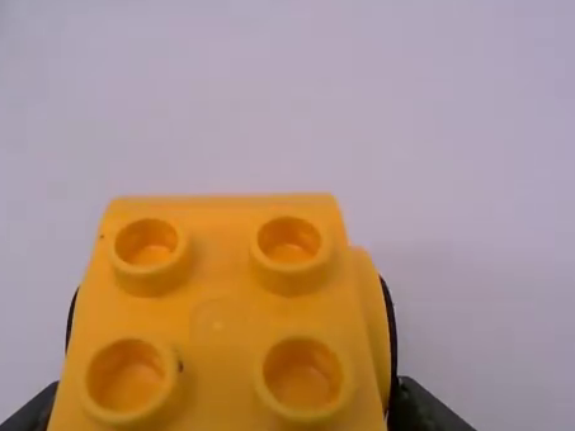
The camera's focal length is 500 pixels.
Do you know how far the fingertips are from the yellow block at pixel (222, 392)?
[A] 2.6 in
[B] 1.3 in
[B] 1.3 in
